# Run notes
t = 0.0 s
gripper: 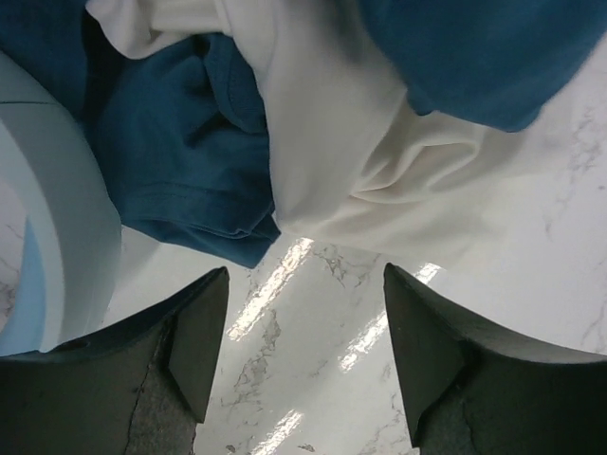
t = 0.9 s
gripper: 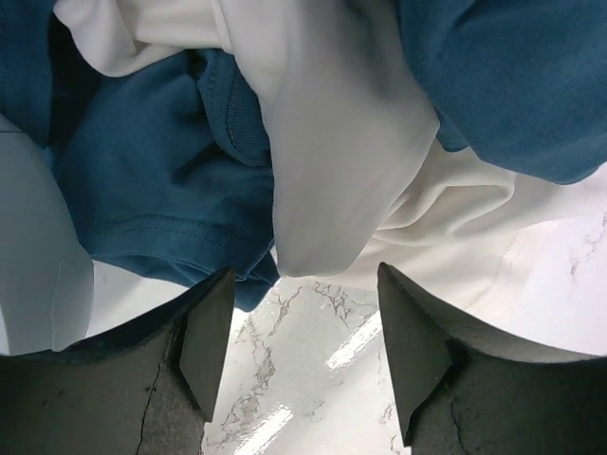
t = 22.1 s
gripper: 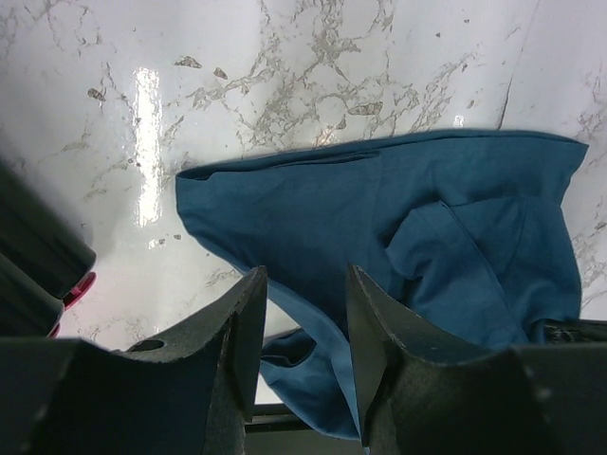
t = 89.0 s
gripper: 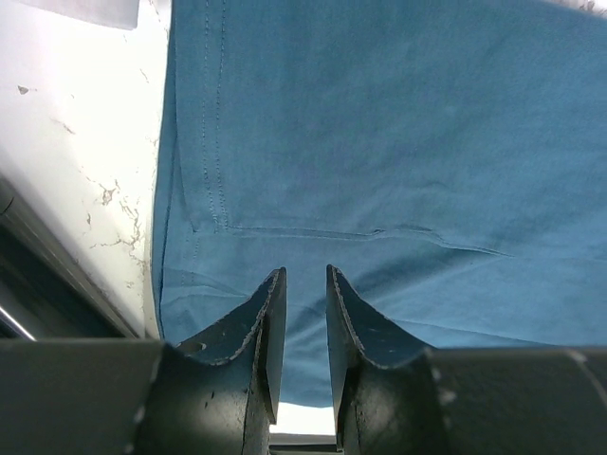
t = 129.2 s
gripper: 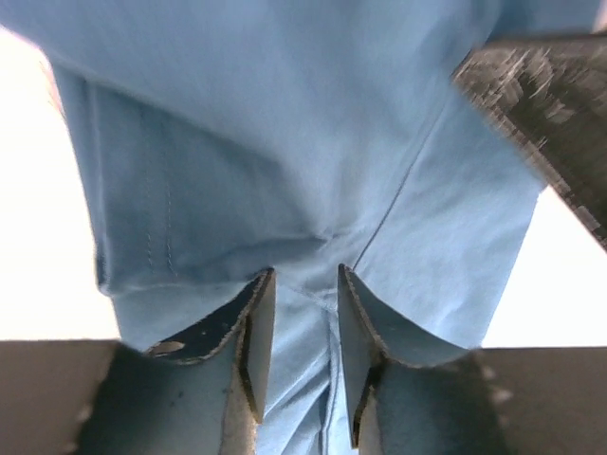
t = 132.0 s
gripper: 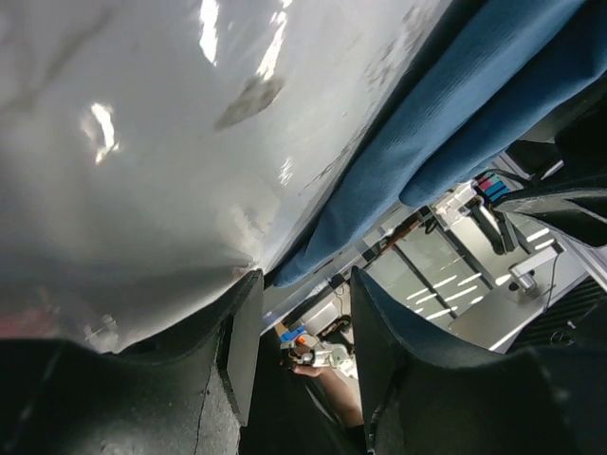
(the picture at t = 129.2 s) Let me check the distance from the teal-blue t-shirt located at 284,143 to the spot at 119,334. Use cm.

~9.4 cm

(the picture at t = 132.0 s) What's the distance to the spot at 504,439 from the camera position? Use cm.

~3.8 cm

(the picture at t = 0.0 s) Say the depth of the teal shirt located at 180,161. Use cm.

~15.9 cm

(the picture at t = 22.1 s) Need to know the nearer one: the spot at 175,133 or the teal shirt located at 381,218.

the spot at 175,133

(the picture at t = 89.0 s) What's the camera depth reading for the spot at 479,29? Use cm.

~15.9 cm

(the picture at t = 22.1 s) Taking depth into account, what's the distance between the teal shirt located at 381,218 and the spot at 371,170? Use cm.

~4.3 cm

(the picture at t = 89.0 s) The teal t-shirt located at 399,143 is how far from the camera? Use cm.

~19.0 cm

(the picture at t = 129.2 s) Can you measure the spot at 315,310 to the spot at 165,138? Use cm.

~10.0 cm

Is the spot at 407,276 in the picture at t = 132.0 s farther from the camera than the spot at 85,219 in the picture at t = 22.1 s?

yes

